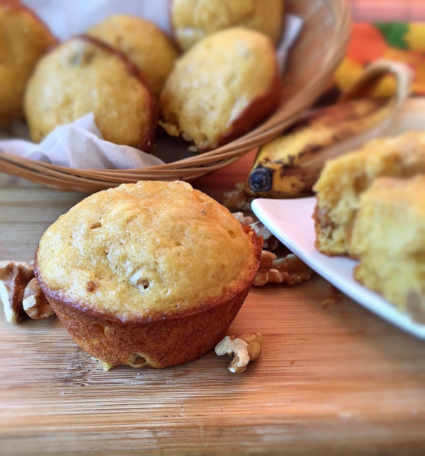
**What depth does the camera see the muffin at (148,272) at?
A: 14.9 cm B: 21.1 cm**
B

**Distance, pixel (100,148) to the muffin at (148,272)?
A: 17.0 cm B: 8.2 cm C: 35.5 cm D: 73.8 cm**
B

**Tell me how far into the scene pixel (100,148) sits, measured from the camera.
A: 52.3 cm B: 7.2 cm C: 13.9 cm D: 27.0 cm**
D

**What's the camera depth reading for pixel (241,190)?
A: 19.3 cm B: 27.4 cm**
B

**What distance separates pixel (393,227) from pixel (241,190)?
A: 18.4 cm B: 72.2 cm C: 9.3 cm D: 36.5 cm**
C

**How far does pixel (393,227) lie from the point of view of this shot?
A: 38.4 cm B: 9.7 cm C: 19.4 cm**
C

